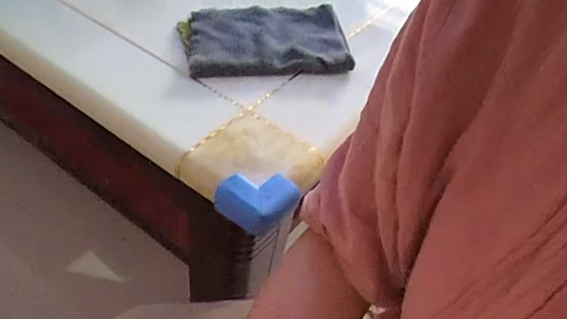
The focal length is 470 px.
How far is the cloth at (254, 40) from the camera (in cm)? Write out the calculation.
Edges: (183, 45), (346, 39)
Physical size ≈ 21.2 cm
Apparent size = √((346 − 183)² + (45 − 39)²) = 163 px
Depth = focal length × physical size ÷ apparent size = 470 × 21.2 ÷ 163 = 61.1 cm
